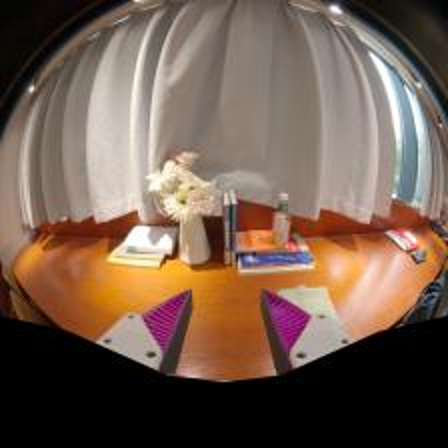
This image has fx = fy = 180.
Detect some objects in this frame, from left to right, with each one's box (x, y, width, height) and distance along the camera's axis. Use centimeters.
- yellow book: [106, 246, 58, 22]; 63.7 cm
- white book: [122, 226, 56, 28]; 69.1 cm
- white flower vase: [178, 216, 34, 48]; 62.9 cm
- orange book: [236, 230, 72, 24]; 69.3 cm
- blue book: [240, 252, 74, 16]; 62.9 cm
- clear plastic bottle: [272, 192, 20, 54]; 60.5 cm

